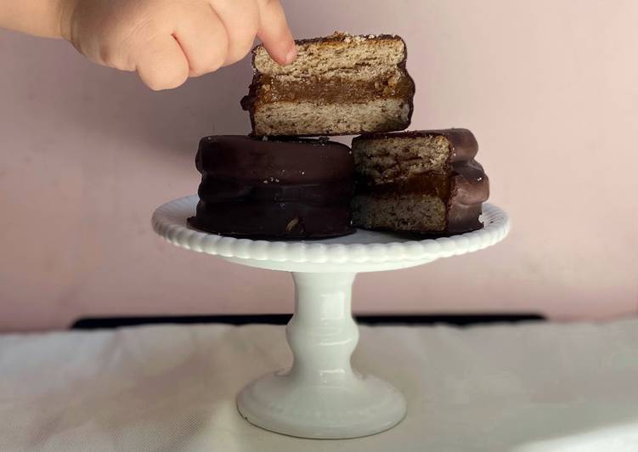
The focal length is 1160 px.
[request] Please determine how far apart the cake slice being held at (333, 88) and the white cake stand at (324, 319) are. A rough figure will do.
[reply] 97mm
[request] What's the distance from my viewpoint to the white cake stand? A rough figure will do.
[reply] 483mm
[request] Of point (47, 20) and point (213, 281), which sits deeper in the scene?
[reply] Point (213, 281)
[request] Need the camera-distance difference: point (507, 270) minus the cake slice being held at (333, 88). A rough figure will do.
[reply] 95mm
[request] How far does point (100, 343) lie from the point of view of this shot? A rough figure will do.
[reply] 555mm
